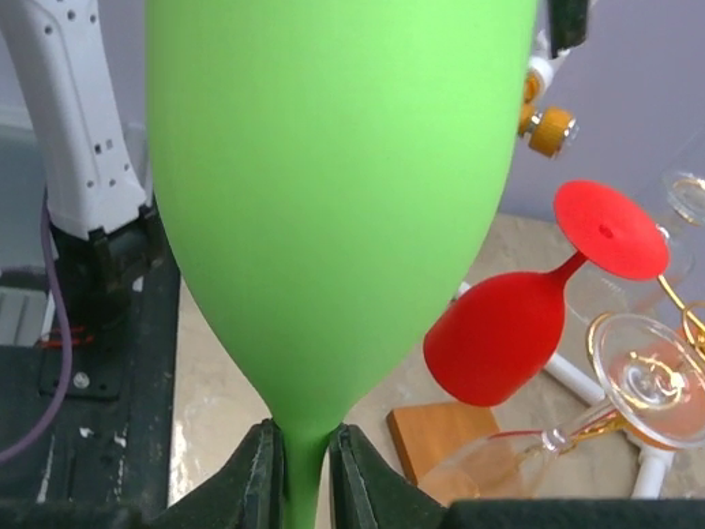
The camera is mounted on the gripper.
Between the spot at 180,430 and the spot at 246,120, what's closest to the camera? Tell me briefly.
The spot at 246,120, I think.

Between the spot at 154,356 and the spot at 667,424, what's closest to the camera? Tell me briefly.
The spot at 667,424, I think.

Between the spot at 649,436 and the spot at 257,3, what's closest to the camera? Tell me briefly.
The spot at 257,3, I think.

Estimate depth: the spot at 334,307. Tell me briefly.
About 0.105 meters.

Work out how far the spot at 246,120 is from the spot at 667,424. Tell me briefly.
Approximately 0.256 meters.

